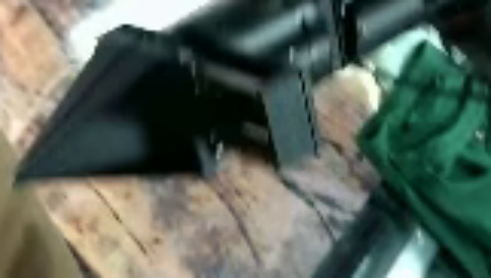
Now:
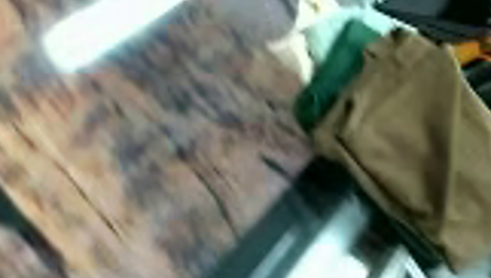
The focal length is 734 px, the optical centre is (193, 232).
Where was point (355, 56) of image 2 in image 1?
[420, 85]
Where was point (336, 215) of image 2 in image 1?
[396, 250]
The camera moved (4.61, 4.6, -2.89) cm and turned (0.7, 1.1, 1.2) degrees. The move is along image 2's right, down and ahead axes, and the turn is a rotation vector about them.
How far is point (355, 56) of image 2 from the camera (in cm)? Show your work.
Match in image 1: (420, 85)
Lens distortion: small
With the camera's turn undone = (420, 85) rotated by (-0.7, -1.1, -1.2) degrees = (401, 91)
Shift in x = 401 − 355 = 46 px
Pixels from centre = 401 − 193 = 208 px
Depth = (focal length × move right − pixels from centre × move ahead) ÷ shift = (734 × 4.61 − 208 × (-2.89)) ÷ 46 = (3383.74 − (-601.12)) ÷ 46 = 3984.86 ÷ 46 = 86.6 cm
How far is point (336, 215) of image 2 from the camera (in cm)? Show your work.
Match in image 1: (396, 250)
Lens distortion: small
With the camera's turn undone = (396, 250) rotated by (-0.7, -1.1, -1.2) degrees = (381, 255)
Shift in x = 381 − 336 = 45 px
Pixels from centre = 381 − 193 = 188 px
Depth = (focal length × move right − pixels from centre × move ahead) ÷ shift = (734 × 4.61 − 188 × (-2.89)) ÷ 45 = (3383.74 − (-543.32)) ÷ 45 = 3927.06 ÷ 45 = 87.3 cm
